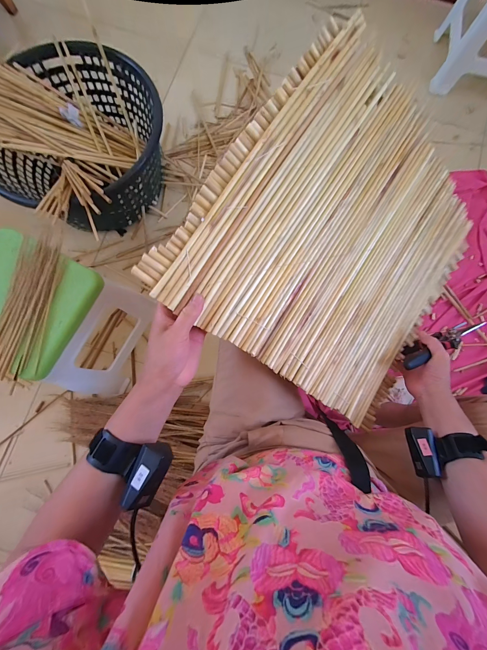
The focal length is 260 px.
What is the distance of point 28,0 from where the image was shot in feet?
3.575

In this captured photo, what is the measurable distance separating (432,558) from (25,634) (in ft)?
0.906

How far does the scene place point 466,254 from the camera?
0.866 meters

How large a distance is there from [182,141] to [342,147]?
0.805m

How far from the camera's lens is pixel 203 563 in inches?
7.12

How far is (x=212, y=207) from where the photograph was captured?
0.324 metres

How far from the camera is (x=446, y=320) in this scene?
81.3 cm

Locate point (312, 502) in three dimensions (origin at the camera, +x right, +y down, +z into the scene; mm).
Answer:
(71, 180, 250)

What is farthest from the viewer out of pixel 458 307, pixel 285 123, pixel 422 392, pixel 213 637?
pixel 458 307

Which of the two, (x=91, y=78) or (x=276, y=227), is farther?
(x=91, y=78)

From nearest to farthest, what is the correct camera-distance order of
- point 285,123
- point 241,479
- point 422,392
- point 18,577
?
point 18,577
point 241,479
point 285,123
point 422,392

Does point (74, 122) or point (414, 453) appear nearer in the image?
point (414, 453)

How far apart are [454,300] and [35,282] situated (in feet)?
3.673

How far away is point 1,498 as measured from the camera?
2.504 feet

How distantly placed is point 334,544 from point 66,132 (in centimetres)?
111.9

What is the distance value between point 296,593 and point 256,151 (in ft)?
1.413

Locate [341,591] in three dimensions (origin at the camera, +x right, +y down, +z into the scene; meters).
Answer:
(0.063, 0.171, 0.154)

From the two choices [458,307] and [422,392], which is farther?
[458,307]

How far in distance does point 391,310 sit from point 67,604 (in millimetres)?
534

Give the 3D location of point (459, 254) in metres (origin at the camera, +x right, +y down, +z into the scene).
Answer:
(0.450, -0.145, 0.529)

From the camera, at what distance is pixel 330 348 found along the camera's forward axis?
1.381ft

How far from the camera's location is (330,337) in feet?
1.376

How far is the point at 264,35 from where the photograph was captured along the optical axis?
1.064 meters
